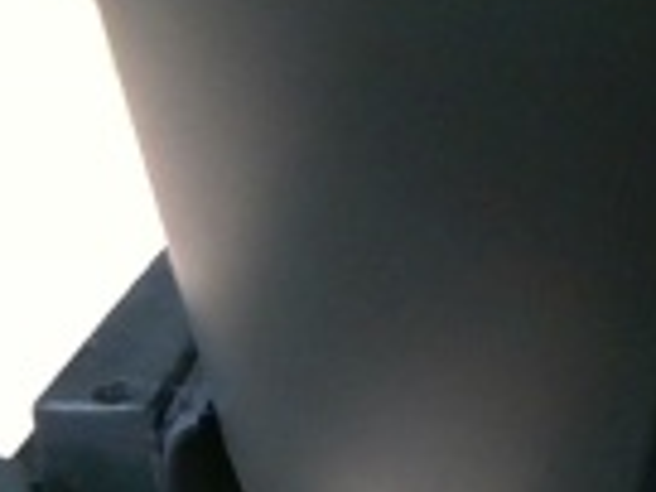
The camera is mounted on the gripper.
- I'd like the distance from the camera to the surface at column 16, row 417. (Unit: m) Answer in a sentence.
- Seen from the camera, the surface at column 16, row 417 lies at a depth of 0.262 meters.
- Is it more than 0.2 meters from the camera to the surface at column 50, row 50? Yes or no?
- yes
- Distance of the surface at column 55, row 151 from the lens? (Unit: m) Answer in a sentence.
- From where the picture was taken, the surface at column 55, row 151 is about 0.318 meters away.
